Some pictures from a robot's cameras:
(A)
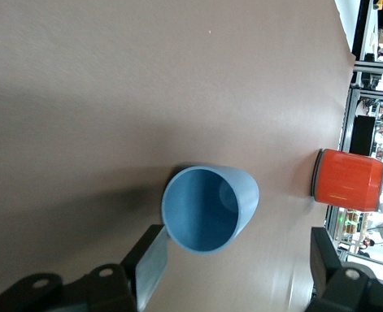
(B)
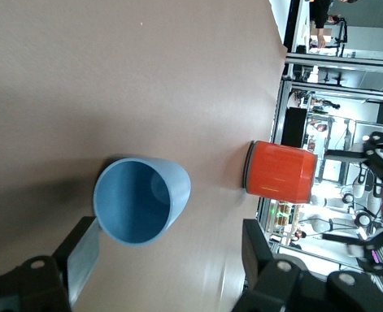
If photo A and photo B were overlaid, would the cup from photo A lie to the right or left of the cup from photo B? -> right
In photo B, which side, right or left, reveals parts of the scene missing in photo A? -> right
